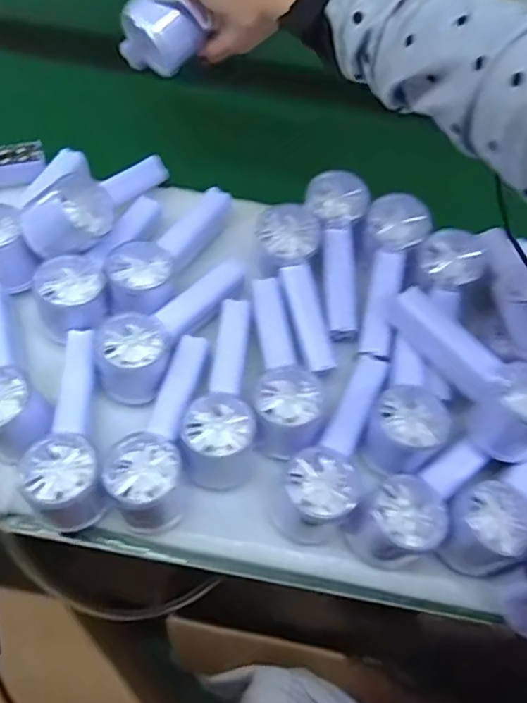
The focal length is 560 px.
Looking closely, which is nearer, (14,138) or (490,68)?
(490,68)

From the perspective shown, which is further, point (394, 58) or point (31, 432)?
point (31, 432)

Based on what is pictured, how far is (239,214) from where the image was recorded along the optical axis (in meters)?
0.544

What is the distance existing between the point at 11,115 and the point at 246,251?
36.1 cm

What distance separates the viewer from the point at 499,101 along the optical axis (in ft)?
0.861

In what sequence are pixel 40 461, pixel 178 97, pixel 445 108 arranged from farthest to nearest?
pixel 178 97 > pixel 40 461 > pixel 445 108

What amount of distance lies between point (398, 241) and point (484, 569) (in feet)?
0.902

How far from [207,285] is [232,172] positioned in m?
0.229

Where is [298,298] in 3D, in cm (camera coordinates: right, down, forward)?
(3.0, -4.6, 48.2)

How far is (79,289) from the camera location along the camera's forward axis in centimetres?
45.6

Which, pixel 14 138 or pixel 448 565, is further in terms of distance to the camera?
pixel 14 138

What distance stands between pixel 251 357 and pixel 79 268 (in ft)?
0.528

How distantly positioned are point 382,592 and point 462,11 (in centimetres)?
38.2

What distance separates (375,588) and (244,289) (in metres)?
0.266

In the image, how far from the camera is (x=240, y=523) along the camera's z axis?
17.05 inches

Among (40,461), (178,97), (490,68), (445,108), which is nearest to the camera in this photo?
(490,68)

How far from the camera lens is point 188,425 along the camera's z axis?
407 millimetres

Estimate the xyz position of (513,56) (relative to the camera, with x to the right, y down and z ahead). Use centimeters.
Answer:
(11.4, -13.4, 25.4)

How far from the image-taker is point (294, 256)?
18.94 inches

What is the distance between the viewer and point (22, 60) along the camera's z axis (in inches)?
25.14

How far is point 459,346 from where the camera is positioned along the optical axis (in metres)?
0.428

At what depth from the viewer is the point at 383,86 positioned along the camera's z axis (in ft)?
1.028

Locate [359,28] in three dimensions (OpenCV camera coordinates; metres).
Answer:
(0.053, -0.179, 0.310)
